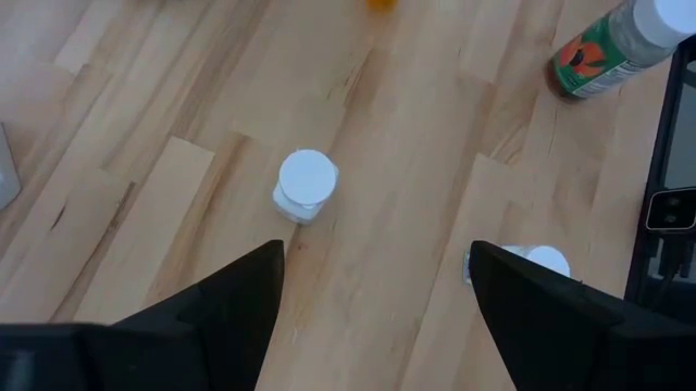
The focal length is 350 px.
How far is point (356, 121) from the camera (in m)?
0.344
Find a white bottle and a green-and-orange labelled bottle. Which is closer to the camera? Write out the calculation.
White bottle: pixel (308, 175), depth ≈ 24.2 cm
Green-and-orange labelled bottle: pixel (626, 42), depth ≈ 30.0 cm
Depths: 24.2 < 30.0
Closer to the camera: white bottle
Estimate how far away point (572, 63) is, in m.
0.349
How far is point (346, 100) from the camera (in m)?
0.345
